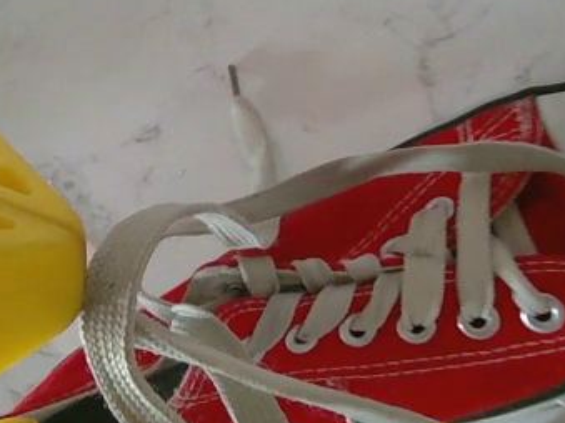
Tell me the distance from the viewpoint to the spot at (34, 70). 32.1 centimetres
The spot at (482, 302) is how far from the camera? 17.2 centimetres
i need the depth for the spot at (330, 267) 17.7 centimetres
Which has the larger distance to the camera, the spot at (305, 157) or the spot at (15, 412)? the spot at (305, 157)
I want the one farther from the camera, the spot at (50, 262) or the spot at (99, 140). the spot at (99, 140)
